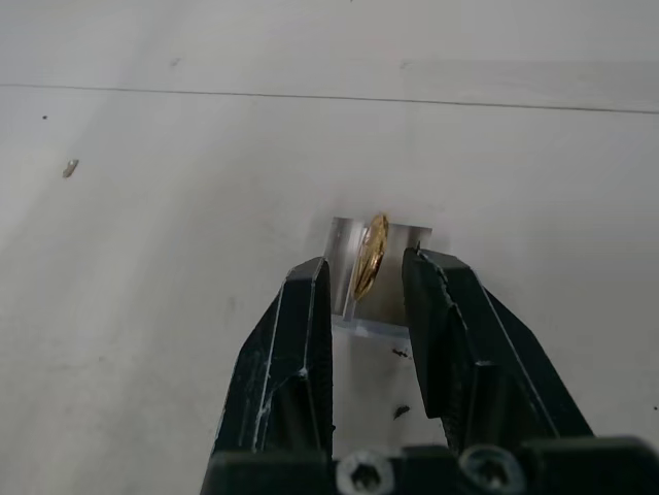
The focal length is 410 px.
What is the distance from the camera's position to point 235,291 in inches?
4.97

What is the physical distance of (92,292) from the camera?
0.135 m

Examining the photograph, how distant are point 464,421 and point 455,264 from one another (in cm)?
2.9

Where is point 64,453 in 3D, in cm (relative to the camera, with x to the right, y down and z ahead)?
(-7.3, 5.7, 11.1)

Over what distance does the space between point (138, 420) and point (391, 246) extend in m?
0.087

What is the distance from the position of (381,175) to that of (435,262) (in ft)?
0.203

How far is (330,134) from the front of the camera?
15.0 centimetres

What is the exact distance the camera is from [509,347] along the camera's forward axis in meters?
0.063

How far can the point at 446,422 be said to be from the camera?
73 mm

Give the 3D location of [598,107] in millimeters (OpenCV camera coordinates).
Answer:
(94, -48, 137)

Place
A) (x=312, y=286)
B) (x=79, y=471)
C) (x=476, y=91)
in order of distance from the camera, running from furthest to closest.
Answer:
(x=476, y=91) → (x=79, y=471) → (x=312, y=286)

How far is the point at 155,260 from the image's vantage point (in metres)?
0.137

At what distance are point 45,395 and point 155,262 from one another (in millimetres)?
50

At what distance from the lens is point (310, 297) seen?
0.075 m

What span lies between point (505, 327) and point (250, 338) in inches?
1.67

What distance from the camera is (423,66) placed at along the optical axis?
0.523 feet

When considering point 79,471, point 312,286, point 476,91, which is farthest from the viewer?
point 476,91

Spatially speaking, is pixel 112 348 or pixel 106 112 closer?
pixel 112 348

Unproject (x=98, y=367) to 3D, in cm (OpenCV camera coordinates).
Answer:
(-6.9, 3.7, 12.2)

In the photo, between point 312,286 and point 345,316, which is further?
point 345,316

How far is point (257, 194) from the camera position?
142mm

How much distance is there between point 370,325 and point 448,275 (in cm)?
3.7

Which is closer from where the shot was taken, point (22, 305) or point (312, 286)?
point (312, 286)
